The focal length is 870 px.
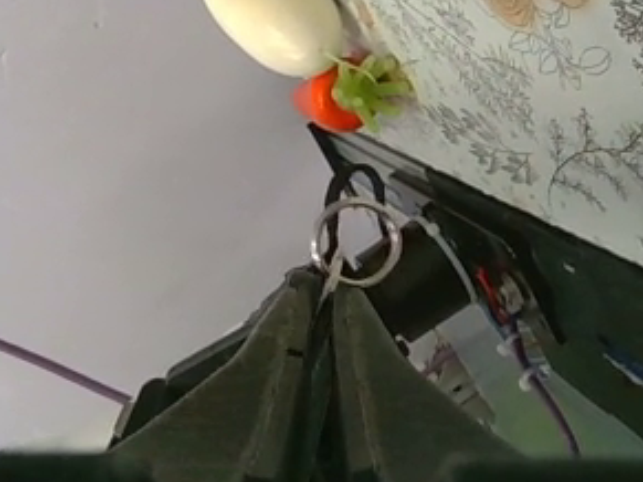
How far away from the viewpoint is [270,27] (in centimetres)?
46.9

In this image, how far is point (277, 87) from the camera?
78.8cm

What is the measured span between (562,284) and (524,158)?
0.287 feet

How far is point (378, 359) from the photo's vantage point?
0.361 ft

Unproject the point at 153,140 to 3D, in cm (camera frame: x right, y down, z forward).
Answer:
(-15.0, -9.0, 77.3)

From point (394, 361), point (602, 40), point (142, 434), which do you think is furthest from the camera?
point (602, 40)

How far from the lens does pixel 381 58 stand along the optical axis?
0.44m

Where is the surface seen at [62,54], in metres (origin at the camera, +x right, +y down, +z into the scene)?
(-0.221, -0.160, 0.736)

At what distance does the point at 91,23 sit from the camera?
734mm

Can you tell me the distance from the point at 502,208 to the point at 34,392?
0.54m

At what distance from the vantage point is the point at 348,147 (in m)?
0.75

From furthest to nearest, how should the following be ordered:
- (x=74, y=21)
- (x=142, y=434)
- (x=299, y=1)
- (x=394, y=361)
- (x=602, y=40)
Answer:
(x=74, y=21)
(x=299, y=1)
(x=602, y=40)
(x=394, y=361)
(x=142, y=434)

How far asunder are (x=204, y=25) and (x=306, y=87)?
0.875 feet

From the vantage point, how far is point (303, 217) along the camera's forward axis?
82.6 centimetres

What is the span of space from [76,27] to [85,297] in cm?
24.1

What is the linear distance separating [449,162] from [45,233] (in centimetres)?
44.1

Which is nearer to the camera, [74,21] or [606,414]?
[606,414]

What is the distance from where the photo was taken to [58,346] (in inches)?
31.50

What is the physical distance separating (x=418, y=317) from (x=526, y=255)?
0.10m

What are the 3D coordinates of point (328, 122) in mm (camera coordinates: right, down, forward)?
(4, -68, 497)

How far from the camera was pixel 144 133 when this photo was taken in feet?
2.52

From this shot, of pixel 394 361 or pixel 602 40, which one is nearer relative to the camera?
pixel 394 361
